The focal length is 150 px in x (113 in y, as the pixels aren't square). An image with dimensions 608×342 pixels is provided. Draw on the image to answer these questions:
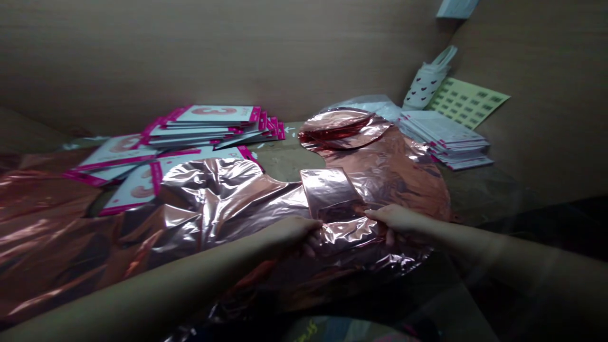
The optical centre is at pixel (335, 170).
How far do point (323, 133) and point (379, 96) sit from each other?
0.948ft

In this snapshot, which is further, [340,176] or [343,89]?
[343,89]

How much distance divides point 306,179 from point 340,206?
0.113m

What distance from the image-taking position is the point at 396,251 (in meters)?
0.259

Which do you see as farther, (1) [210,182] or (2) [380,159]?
(2) [380,159]

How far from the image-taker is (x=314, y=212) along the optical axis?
296 mm

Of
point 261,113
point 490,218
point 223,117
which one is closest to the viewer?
point 490,218

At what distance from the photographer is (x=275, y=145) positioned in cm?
47.2

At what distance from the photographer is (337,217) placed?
29.2cm

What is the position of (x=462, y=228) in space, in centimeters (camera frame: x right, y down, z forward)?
(16.7, 10.1, 20.1)

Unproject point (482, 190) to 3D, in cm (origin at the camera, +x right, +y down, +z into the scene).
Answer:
(35.1, 6.2, 36.7)

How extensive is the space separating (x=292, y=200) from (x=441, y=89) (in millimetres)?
659

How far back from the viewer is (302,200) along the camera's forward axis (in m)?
0.332

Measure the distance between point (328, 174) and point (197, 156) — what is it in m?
0.337

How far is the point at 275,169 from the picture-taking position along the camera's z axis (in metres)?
0.396

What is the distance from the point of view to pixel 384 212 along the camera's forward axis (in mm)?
273

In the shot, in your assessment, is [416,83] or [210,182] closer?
[210,182]

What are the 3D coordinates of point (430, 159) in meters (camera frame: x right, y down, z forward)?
(0.270, -0.043, 0.437)

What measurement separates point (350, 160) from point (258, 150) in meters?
0.273

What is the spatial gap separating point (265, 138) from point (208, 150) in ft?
0.503

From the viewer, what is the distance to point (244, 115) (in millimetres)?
422

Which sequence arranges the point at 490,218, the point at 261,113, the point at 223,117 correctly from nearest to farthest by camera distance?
the point at 490,218, the point at 223,117, the point at 261,113

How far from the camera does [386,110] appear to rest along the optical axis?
1.694 feet
